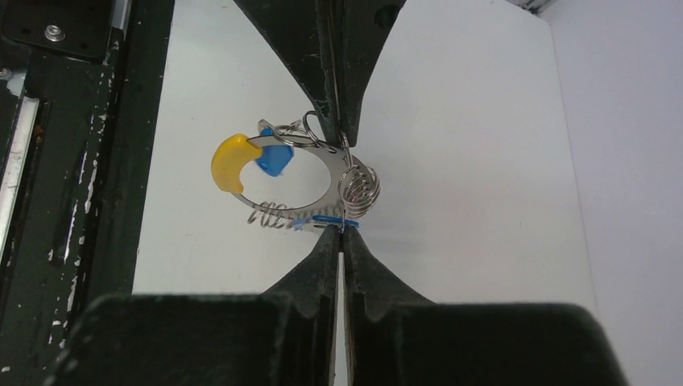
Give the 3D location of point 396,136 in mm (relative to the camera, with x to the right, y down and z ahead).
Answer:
(71, -77, 472)

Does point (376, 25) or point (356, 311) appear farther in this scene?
point (376, 25)

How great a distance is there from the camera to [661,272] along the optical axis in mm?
525

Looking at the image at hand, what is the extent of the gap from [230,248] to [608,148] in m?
0.66

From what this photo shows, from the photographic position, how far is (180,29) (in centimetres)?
36.7

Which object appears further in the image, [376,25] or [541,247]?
[541,247]

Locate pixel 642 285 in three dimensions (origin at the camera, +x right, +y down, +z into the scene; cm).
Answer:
(47.4, 14.6, 54.5)

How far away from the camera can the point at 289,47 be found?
102mm

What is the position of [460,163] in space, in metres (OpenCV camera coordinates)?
(0.173, -0.044, 0.518)

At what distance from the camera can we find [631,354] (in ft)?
1.80

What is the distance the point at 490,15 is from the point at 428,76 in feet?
0.78

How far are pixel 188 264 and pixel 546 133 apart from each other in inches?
25.01

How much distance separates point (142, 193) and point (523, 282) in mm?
525

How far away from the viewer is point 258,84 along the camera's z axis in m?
0.39

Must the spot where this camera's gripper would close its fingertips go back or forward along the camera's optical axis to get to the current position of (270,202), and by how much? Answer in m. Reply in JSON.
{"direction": "forward", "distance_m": 0.220}

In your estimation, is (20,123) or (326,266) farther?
(20,123)

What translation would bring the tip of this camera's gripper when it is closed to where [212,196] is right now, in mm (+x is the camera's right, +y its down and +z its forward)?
(-130, -14, 195)

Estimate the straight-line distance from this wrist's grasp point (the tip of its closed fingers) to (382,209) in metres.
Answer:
0.29

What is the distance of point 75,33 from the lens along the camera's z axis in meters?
0.31

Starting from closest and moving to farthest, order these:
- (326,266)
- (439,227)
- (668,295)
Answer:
(326,266), (439,227), (668,295)

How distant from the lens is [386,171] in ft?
1.48

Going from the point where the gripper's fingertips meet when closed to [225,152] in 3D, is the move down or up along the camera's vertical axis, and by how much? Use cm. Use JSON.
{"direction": "up", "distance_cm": 3.9}

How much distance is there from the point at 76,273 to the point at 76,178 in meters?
0.08

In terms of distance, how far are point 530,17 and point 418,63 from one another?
36.6cm

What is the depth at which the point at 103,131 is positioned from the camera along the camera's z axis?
1.018 feet

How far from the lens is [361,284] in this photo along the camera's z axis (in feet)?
0.28

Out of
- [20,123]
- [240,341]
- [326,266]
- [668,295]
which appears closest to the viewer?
[240,341]
